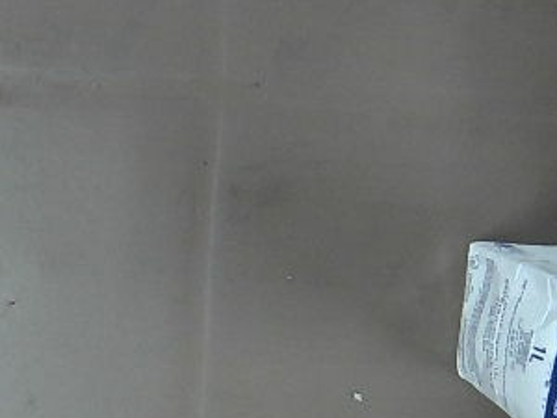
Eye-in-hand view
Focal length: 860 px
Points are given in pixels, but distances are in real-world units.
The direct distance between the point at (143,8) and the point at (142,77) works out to 3.1 cm.
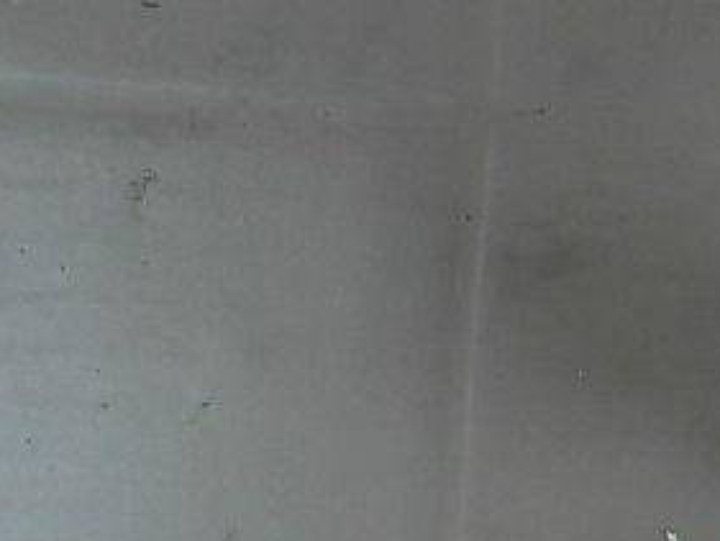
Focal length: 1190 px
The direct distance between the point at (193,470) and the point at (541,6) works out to 20.8 cm.
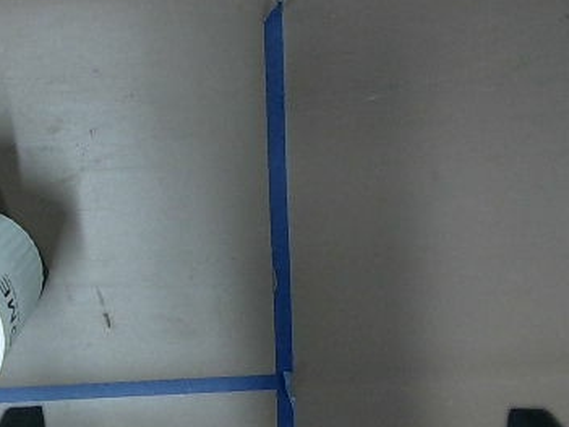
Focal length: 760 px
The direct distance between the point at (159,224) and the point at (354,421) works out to 16.7 cm.
